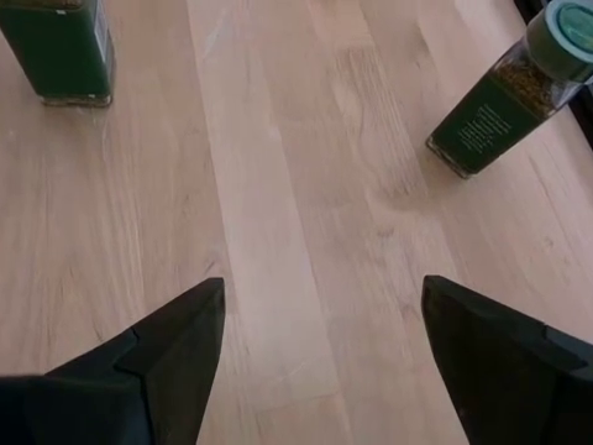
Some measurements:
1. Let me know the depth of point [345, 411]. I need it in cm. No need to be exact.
The camera is 21 centimetres from point [345, 411].
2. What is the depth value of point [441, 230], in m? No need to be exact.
Looks like 0.26 metres.
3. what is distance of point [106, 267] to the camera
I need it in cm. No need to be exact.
I'd estimate 21 centimetres.
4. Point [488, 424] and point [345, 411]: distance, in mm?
Around 144 millimetres, point to point.
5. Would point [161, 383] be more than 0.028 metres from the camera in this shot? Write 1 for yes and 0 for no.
1
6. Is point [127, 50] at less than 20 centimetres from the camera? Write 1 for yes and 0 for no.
0
